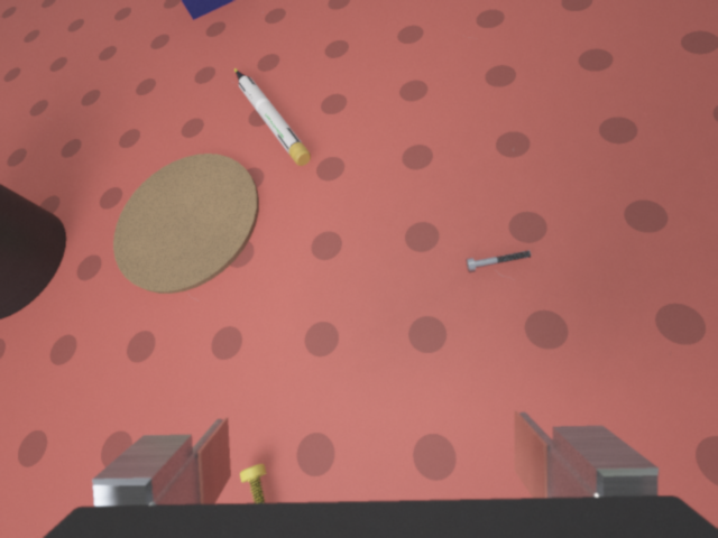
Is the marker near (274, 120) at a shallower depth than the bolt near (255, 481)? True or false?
False
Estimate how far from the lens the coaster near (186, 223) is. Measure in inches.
10.2
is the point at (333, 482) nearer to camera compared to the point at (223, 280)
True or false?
True
